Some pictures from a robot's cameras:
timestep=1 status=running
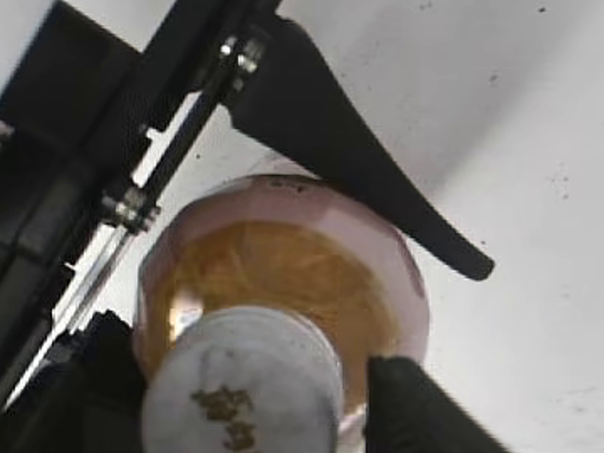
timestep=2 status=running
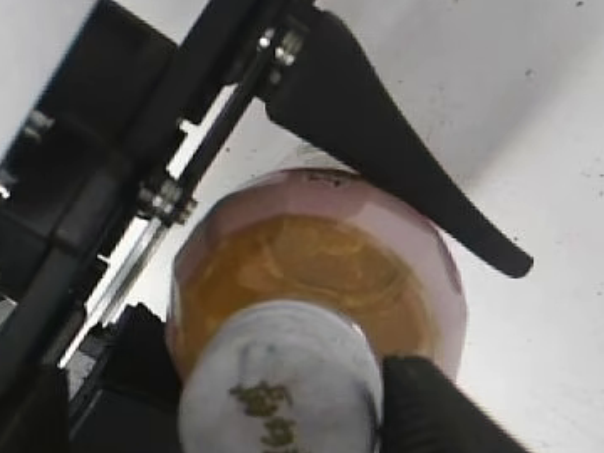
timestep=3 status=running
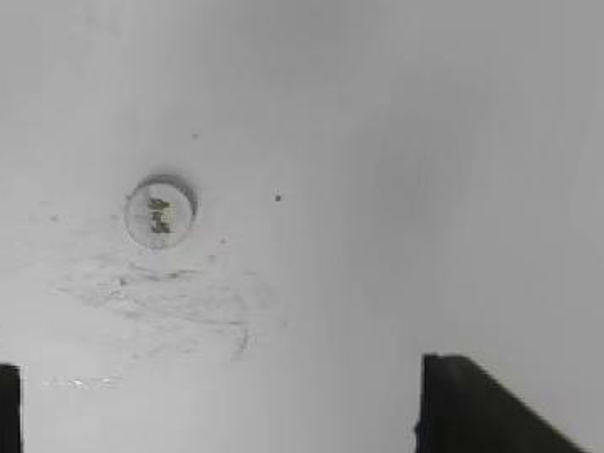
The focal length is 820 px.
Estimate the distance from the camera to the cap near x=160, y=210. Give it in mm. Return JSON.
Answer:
{"value_mm": 357}
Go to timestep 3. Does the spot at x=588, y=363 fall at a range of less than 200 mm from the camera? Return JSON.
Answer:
{"value": false}
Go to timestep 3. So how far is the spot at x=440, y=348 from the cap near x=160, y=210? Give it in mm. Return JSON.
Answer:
{"value_mm": 141}
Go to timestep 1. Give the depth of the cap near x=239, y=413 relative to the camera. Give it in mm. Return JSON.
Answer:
{"value_mm": 118}
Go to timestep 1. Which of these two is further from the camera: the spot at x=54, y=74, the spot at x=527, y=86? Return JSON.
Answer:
{"value": "spot at x=527, y=86"}
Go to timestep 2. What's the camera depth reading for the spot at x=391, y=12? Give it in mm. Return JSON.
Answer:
{"value_mm": 321}
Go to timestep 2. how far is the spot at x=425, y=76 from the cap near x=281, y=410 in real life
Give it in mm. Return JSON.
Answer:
{"value_mm": 226}
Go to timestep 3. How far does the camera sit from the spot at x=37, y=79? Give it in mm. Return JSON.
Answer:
{"value_mm": 347}
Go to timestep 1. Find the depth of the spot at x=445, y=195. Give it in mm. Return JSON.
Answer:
{"value_mm": 329}
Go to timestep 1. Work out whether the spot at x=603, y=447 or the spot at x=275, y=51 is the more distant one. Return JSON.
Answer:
{"value": "spot at x=603, y=447"}
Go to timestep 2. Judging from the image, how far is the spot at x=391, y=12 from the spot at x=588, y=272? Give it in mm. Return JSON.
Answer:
{"value_mm": 125}
